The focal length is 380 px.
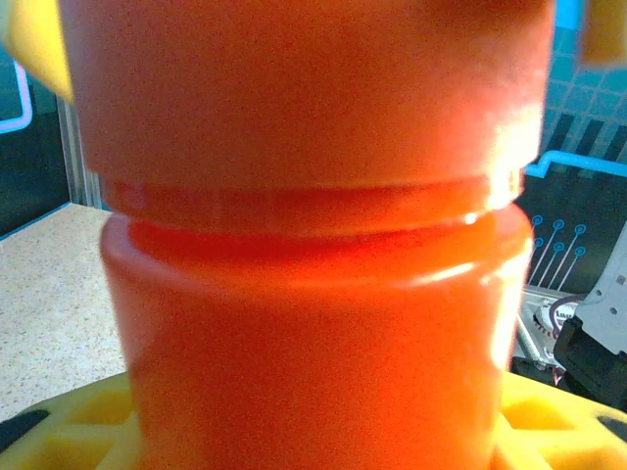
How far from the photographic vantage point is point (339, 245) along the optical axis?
48mm

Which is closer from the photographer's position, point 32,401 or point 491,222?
point 491,222

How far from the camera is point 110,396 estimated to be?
68 mm

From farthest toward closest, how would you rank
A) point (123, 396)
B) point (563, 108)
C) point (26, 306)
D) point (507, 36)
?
point (563, 108), point (26, 306), point (123, 396), point (507, 36)

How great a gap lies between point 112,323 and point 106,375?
3.06 inches

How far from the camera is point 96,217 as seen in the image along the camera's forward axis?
0.652 metres

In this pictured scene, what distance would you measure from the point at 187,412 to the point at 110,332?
0.448 metres

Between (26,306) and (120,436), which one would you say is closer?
(120,436)

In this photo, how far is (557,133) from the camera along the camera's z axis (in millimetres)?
577

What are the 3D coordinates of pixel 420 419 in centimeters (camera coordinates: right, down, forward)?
(1.4, 2.5, 5.1)

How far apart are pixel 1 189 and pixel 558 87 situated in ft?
2.751

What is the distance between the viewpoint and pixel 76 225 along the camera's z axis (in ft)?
2.035

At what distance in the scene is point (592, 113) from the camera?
560mm

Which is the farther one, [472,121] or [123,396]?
[123,396]

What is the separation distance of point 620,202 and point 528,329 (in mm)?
264

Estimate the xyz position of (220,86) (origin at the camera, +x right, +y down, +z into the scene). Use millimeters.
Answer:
(-10, -16, 42)

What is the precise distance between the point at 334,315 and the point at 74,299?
52.8 cm

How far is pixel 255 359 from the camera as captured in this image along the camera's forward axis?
0.047m

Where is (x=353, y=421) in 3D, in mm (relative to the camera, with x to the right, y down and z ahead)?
(5, 24, 49)

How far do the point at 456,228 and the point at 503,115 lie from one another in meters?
0.016

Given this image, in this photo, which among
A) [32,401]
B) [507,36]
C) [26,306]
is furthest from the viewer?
[26,306]

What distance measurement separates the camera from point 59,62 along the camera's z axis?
0.210 ft

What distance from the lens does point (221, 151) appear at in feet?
0.146
